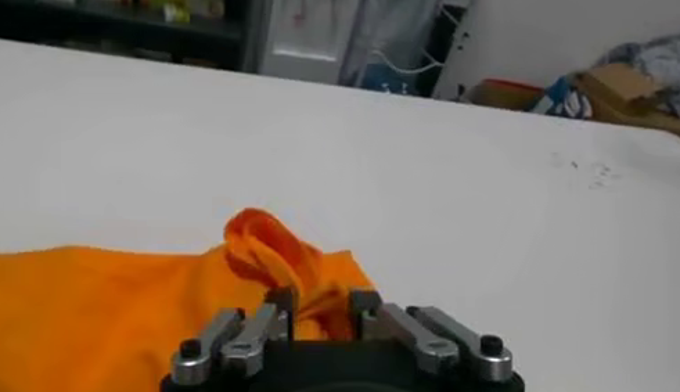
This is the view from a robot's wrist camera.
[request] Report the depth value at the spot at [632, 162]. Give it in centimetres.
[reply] 74.4
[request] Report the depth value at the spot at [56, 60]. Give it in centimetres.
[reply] 54.4
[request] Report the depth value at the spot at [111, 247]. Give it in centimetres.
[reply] 34.9
